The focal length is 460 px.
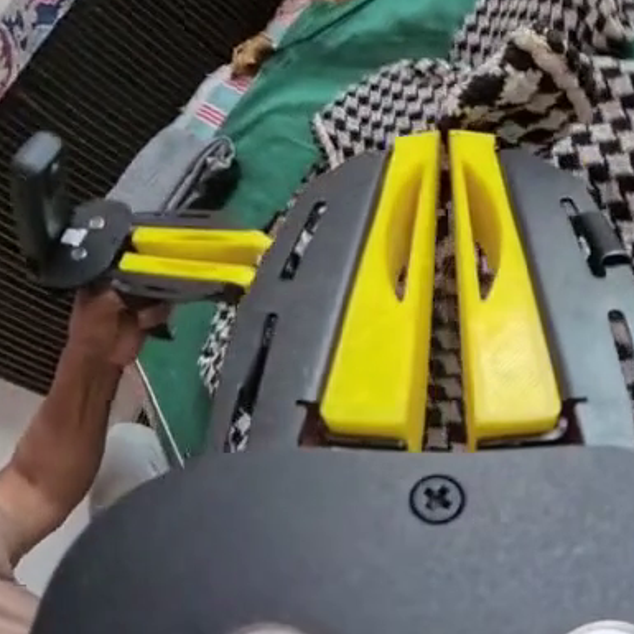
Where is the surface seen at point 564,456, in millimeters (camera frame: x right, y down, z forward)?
(29, 20, 53)

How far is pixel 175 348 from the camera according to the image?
81.4cm

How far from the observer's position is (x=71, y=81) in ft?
3.816

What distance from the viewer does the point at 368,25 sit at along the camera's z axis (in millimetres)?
755

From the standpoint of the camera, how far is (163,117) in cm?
133.4

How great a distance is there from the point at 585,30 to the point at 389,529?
49.1 centimetres

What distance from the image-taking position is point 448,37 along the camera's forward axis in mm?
569

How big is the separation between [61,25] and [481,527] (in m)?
1.507

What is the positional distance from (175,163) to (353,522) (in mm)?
1046

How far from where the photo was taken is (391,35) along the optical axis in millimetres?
684

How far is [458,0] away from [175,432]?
0.801 meters

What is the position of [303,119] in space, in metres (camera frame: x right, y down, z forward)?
(-0.036, -0.373, 0.835)

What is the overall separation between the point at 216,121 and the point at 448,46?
0.760 m

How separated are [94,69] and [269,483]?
1.477 metres

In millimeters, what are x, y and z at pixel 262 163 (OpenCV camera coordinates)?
(-114, -290, 874)

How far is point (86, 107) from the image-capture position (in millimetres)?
1220

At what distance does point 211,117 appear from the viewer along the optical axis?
3.820ft

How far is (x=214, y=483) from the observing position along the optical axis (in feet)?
0.205
